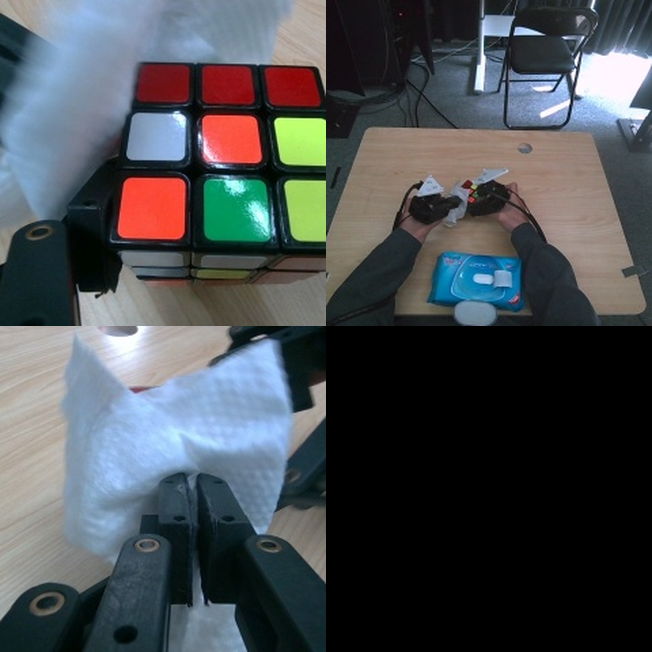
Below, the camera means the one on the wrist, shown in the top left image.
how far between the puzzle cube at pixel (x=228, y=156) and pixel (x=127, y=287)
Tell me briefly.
Straight line: 10.6 centimetres.
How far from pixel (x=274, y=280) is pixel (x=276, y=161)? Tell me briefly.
My estimate is 3.9 centimetres.
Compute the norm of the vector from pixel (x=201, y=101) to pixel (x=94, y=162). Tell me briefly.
My estimate is 3.2 centimetres.
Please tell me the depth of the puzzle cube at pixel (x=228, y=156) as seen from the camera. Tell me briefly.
The puzzle cube at pixel (x=228, y=156) sits about 6.3 centimetres away.
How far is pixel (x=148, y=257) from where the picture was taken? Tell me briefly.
The camera is 6.2 centimetres from pixel (x=148, y=257).
